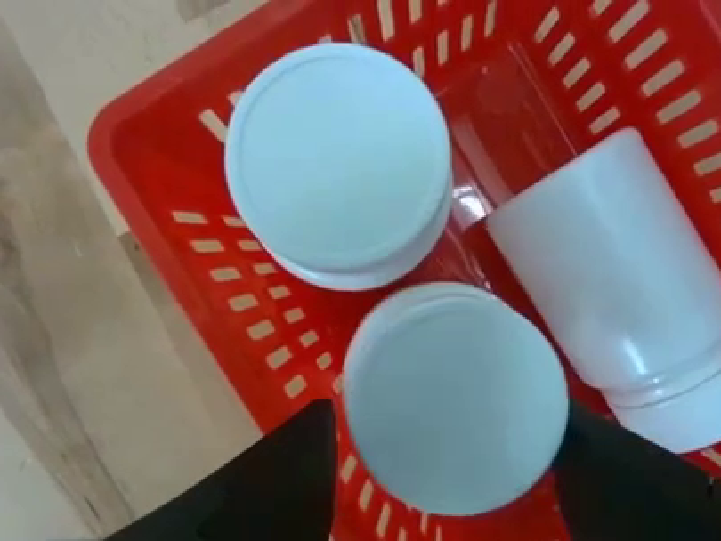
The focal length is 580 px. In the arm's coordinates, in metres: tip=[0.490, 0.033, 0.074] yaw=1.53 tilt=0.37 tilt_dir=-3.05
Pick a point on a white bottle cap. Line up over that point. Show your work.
White bottle cap: pixel (339, 145)
Going straight down, the gripper lands at: (446, 425)
Gap right in the image ≈ -0.018 m
Gap up in the image ≈ 0.048 m
Image right, in the arm's axes = (cos(yaw), sin(yaw)) = (cos(1.53), sin(1.53)) = (0.041, 0.999)
Image up, in the arm's axes = (-sin(yaw), cos(yaw)) = (-0.999, 0.041)
Move = gap right · image right + gap up · image up = -0.018 · (0.041, 0.999) + 0.048 · (-0.999, 0.041) = (-0.049, -0.016) m
New position = tip + move = (0.490, 0.033) + (-0.049, -0.016) = (0.441, 0.017) m
Length of the move = √((-0.049)² + (-0.016)²) = 0.052 m
Lined up before moving (within 0.02 m)? 0.052 ≥ 0.02, so no
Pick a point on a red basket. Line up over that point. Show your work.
Red basket: pixel (549, 72)
Going straight down, the gripper lands at: (446, 425)
Gap right in the image ≈ 0.029 m
Gap up in the image ≈ 0.088 m
Image right, in the arm's axes = (cos(yaw), sin(yaw)) = (cos(1.53), sin(1.53)) = (0.041, 0.999)
Image up, in the arm's axes = (-sin(yaw), cos(yaw)) = (-0.999, 0.041)
Move = gap right · image right + gap up · image up = 0.029 · (0.041, 0.999) + 0.088 · (-0.999, 0.041) = (-0.087, 0.033) m
New position = tip + move = (0.490, 0.033) + (-0.087, 0.033) = (0.403, 0.066) m
Length of the move = √((-0.087)² + 0.033²) = 0.093 m
Lined up before moving (within 0.02 m)? 0.093 ≥ 0.02, so no
